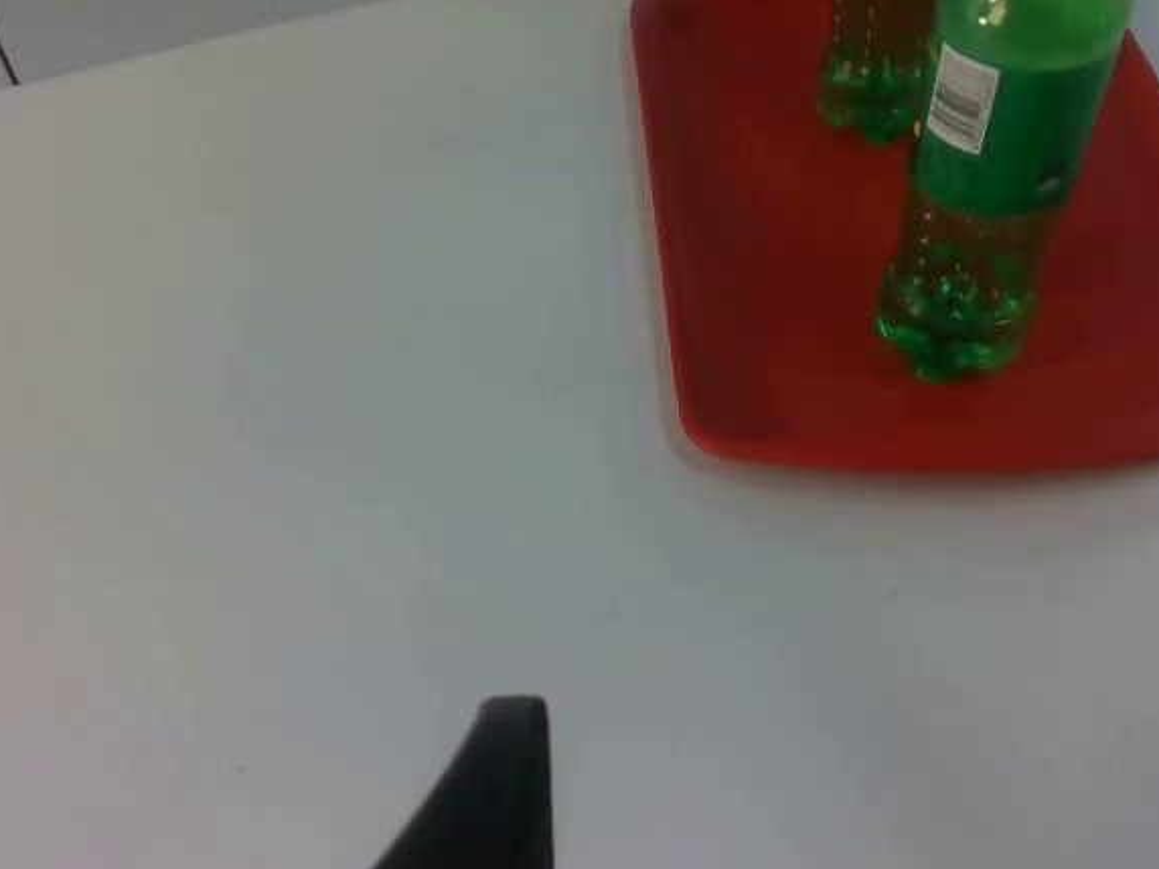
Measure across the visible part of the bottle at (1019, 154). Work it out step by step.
Actual size: about 5.5 cm
Edges: (917, 134), (1078, 166)
Size in pixels = sqrt((1078 - 917)^2 + (166 - 134)^2) = 164 px
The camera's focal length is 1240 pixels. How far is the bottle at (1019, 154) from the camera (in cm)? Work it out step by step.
Distance from the camera = focal length * actual size / size in pixels = 1240 * 5.5 / 164 = 41.6 cm
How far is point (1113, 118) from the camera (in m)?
0.618
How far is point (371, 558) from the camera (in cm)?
47.7
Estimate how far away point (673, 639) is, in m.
0.447
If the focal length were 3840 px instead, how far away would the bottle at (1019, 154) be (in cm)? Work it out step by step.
Distance from the camera = focal length * actual size / size in pixels = 3840 * 5.5 / 164 = 128.8 cm
